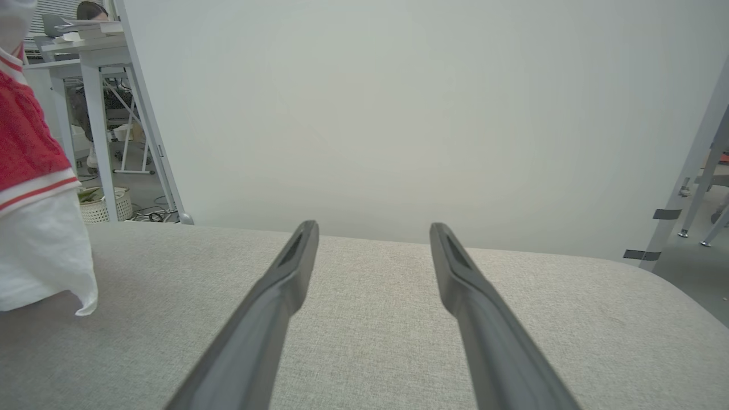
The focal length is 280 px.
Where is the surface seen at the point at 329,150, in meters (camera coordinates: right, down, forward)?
(-0.076, -0.123, 0.635)

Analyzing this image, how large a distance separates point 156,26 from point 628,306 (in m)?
1.011

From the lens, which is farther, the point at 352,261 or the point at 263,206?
the point at 263,206

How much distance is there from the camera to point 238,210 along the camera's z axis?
79.6cm

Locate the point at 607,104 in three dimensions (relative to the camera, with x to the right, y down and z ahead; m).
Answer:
(0.415, -0.168, 0.455)

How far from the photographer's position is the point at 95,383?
0.232 m

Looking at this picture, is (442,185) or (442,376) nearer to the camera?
(442,376)

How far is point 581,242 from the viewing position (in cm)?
56.4

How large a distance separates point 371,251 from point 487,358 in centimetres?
37.5

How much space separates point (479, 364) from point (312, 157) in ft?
2.053

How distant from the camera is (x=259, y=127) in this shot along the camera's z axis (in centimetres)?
66.1

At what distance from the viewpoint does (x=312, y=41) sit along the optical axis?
545 millimetres

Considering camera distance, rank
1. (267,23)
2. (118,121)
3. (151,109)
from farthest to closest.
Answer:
(118,121) > (151,109) > (267,23)

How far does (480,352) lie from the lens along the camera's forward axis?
0.207 ft

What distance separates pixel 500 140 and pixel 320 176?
39.5 centimetres

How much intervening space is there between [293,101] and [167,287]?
433mm

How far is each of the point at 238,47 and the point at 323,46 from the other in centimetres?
19.9

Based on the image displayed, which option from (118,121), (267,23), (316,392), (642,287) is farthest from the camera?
(118,121)

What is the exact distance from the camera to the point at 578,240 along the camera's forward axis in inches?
22.20

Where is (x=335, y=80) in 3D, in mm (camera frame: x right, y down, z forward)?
(-55, -251, 565)

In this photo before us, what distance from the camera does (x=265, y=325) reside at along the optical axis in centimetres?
6.7

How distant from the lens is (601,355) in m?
0.255

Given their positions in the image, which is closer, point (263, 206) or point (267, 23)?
point (267, 23)
